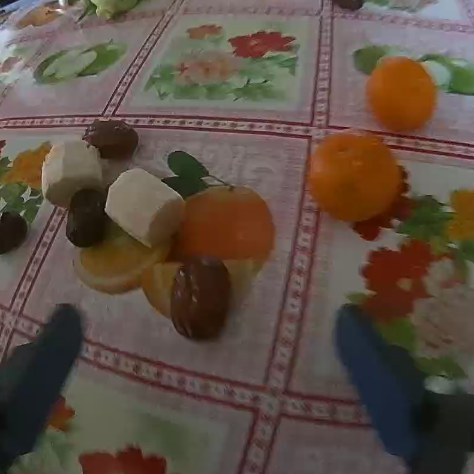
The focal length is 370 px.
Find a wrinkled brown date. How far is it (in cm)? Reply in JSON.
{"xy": [200, 296], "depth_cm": 12.5}
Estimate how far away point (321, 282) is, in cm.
13.4
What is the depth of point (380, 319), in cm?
12.1
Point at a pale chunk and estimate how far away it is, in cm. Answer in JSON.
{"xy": [143, 206], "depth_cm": 14.2}
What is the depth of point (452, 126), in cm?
15.6
